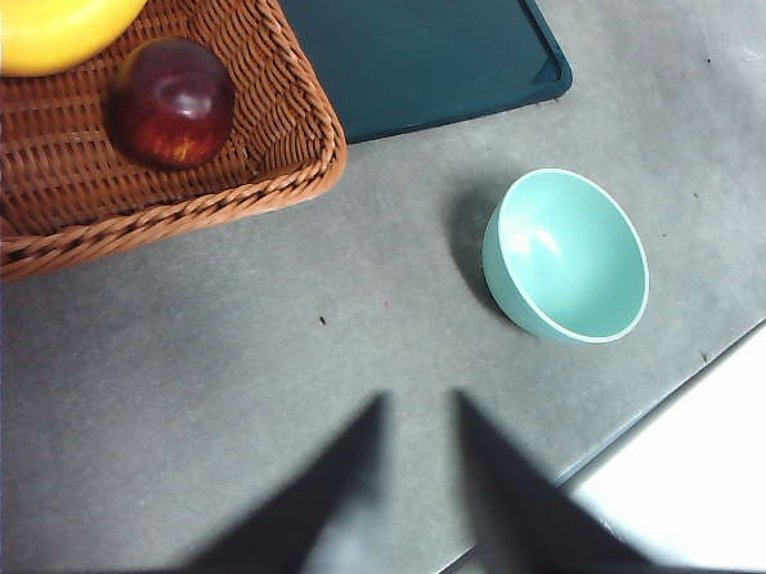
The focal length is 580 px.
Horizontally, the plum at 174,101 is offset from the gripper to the left.
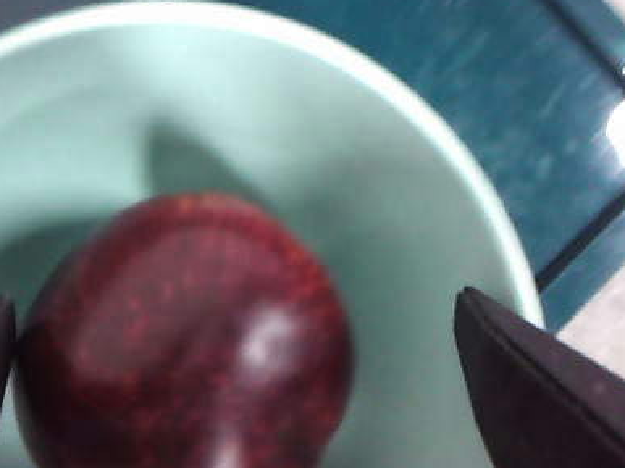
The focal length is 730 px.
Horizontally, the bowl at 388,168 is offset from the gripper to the right.
